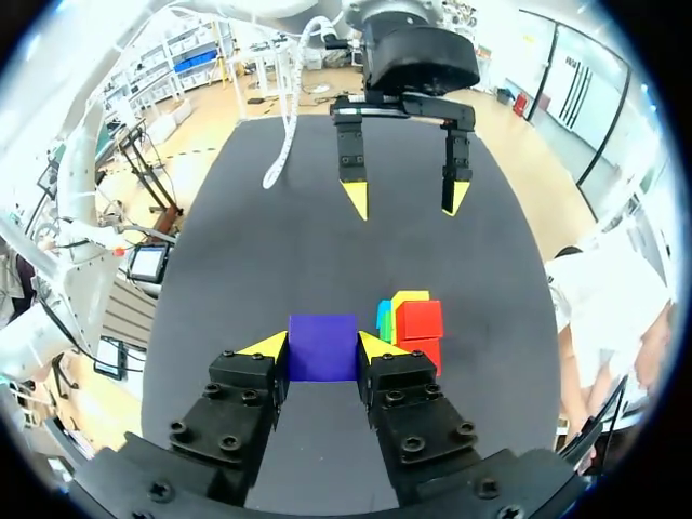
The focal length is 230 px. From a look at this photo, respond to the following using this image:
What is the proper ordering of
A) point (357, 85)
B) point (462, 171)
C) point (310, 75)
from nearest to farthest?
point (462, 171) < point (357, 85) < point (310, 75)

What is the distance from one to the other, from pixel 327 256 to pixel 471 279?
0.706 feet

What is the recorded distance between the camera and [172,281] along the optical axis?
29.7cm

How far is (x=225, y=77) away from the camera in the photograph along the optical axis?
2731 millimetres

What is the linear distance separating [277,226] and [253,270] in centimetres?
7.8

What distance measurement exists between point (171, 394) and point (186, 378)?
4.1cm

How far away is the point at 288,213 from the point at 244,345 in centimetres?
20.6

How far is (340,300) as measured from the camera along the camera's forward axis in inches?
11.11

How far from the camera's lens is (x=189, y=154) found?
1.768m

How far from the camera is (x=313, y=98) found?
2.174m

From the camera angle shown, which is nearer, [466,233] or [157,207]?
[466,233]

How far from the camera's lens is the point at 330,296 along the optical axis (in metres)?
0.285

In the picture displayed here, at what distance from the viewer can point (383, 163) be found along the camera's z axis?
40.7 cm

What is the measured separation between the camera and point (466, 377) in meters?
0.220

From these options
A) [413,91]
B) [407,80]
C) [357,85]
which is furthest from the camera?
[357,85]

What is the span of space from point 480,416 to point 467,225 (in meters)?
0.298

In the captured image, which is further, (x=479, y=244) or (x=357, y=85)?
(x=357, y=85)

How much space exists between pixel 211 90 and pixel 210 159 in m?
2.439

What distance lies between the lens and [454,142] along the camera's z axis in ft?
0.567

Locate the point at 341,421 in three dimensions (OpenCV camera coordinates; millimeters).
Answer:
(11, 192, 207)

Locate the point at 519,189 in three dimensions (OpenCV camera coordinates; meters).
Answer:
(1.648, -0.547, 1.448)

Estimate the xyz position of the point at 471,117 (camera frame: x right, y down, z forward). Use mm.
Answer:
(129, -124, 154)

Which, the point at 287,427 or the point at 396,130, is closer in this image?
the point at 287,427
